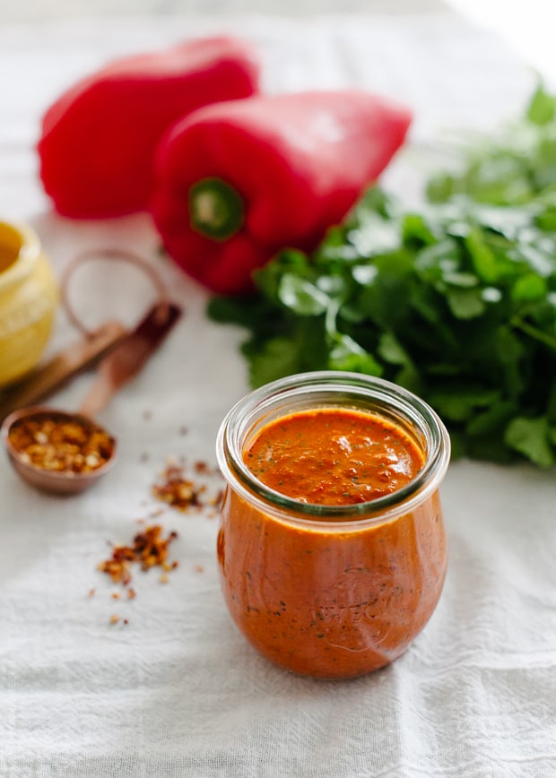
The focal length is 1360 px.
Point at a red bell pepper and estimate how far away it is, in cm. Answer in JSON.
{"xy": [267, 177], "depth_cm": 55.7}
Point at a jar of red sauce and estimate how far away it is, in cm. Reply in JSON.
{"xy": [333, 522], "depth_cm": 37.5}
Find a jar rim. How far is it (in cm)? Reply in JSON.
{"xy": [343, 390], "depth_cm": 41.9}
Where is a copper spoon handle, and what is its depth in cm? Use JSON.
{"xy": [129, 356], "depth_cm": 53.0}
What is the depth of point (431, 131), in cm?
68.5
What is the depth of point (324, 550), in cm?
38.0
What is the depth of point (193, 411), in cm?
51.3
